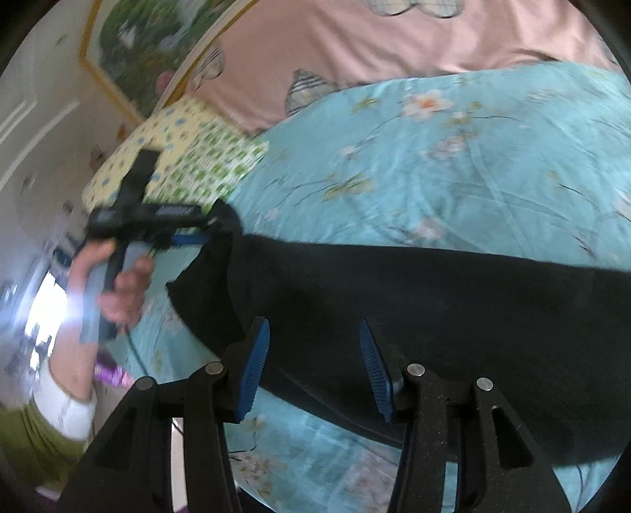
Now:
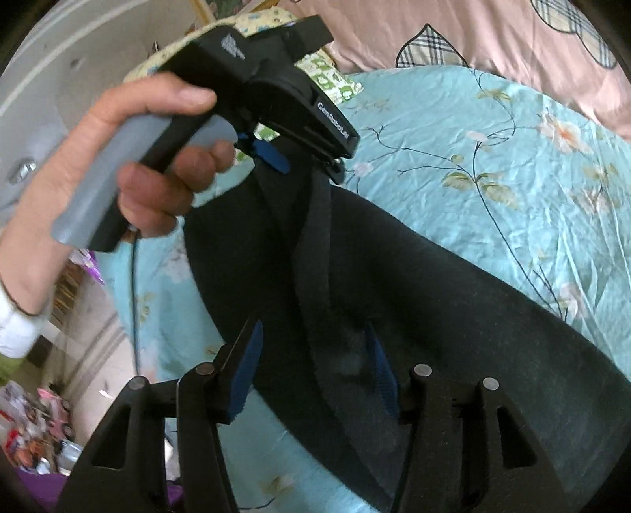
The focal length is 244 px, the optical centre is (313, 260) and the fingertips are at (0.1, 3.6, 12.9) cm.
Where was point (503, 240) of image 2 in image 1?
[361, 219]
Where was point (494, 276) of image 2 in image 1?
[355, 245]
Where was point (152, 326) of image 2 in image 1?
[165, 367]
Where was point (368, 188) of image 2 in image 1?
[276, 226]
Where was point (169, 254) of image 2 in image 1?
[164, 319]
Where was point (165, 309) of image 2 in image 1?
[172, 353]
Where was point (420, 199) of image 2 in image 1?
[307, 218]
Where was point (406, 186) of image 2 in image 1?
[299, 214]
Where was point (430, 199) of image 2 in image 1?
[314, 215]
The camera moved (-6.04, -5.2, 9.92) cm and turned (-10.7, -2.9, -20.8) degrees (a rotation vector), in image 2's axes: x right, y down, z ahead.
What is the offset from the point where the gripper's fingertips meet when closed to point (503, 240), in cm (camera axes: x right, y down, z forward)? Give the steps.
Same point in image 1: (361, 219)
Lens distortion: too large to triangulate
Estimated depth ≈ 14.7 cm
Right of the camera ≈ 14.8 cm
Down from the camera ≈ -1.5 cm
From the fingertips = (right, down, depth) - fingertips = (14.8, -1.5, 14.7) - (0.1, 3.6, 12.9) = (14.7, -5.1, 1.8) cm
Between the fingers? no
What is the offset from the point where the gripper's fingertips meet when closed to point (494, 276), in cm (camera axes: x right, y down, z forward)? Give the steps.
Same point in image 1: (355, 245)
Lens distortion: too large to triangulate
Estimated depth ≈ 13.5 cm
Right of the camera ≈ 12.6 cm
Down from the camera ≈ 1.1 cm
From the fingertips = (right, down, depth) - fingertips = (12.6, 1.1, 13.5) - (0.1, 3.6, 12.9) = (12.5, -2.5, 0.6) cm
Between the fingers? no
